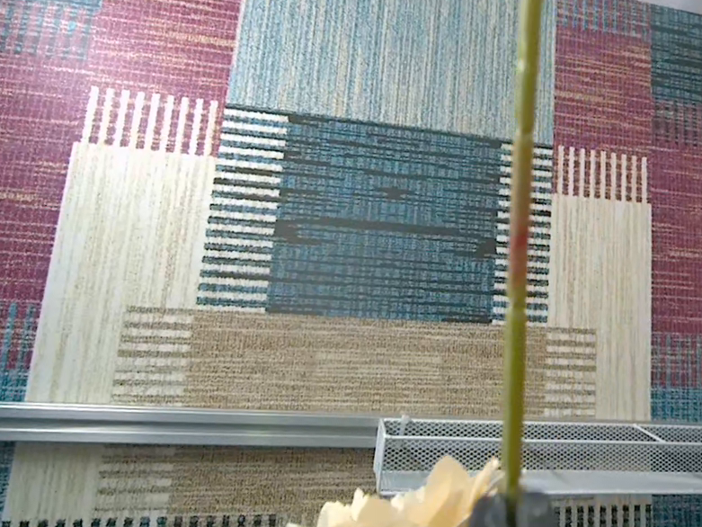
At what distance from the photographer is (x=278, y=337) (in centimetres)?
71.8

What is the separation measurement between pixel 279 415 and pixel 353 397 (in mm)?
80

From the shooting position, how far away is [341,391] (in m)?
0.714

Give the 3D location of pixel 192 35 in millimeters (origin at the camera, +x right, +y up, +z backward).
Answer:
(-172, 247, -743)

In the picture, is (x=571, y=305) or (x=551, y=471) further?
(x=571, y=305)

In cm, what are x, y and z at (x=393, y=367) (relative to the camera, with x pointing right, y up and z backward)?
(5.4, -10.8, -71.5)

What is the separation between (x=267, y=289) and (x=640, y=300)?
0.450 m

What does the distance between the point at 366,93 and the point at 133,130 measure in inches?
9.92

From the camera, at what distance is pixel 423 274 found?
72.3 cm

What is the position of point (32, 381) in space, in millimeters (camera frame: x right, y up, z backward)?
(-295, -102, -714)

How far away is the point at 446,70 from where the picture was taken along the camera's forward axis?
29.21 inches

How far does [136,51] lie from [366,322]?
1.251ft

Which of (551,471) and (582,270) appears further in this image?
(582,270)

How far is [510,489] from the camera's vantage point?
9.6 centimetres

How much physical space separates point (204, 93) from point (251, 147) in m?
0.077

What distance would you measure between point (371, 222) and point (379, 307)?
92 mm

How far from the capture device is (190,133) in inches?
28.90

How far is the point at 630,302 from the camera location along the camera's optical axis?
721 mm

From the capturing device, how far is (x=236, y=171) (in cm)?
73.1

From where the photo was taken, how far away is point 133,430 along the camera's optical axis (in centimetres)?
69.2

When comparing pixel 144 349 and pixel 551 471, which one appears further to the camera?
pixel 144 349
